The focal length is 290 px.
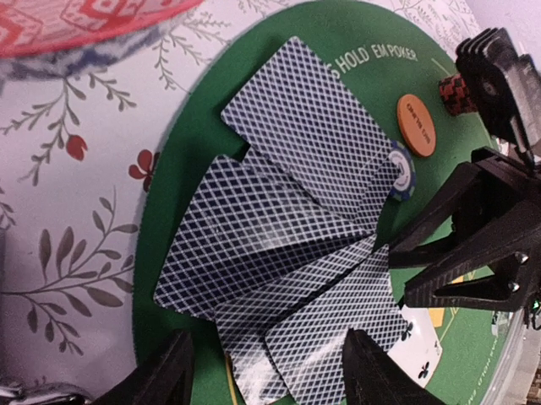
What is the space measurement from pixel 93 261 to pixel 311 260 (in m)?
0.089

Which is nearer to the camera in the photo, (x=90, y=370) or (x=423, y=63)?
(x=90, y=370)

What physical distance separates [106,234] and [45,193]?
1.11 inches

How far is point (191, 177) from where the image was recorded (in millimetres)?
109

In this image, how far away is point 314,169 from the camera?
0.133 m

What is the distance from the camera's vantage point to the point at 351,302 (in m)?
0.132

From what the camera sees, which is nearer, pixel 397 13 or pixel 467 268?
pixel 467 268

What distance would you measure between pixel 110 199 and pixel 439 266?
0.145 metres

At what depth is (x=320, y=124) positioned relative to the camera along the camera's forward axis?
5.44 inches

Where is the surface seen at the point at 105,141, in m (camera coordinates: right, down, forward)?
(-0.062, -0.022, 0.096)

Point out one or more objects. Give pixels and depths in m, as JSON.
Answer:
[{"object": "floral table", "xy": [68, 169], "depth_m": 0.088}, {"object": "green mat", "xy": [338, 16], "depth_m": 0.169}, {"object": "orange button disc", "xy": [416, 124], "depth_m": 0.187}, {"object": "fanned cards", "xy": [286, 228], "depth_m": 0.118}, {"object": "blue chip", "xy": [405, 172], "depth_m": 0.172}]

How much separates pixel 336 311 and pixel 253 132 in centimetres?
9.1

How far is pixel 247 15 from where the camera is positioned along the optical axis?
134mm

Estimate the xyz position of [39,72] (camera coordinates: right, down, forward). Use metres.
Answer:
(-0.092, -0.051, 0.083)

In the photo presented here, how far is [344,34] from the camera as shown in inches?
6.61

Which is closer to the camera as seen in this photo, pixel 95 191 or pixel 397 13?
pixel 95 191

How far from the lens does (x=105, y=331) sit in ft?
0.285

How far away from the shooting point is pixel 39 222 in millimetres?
81
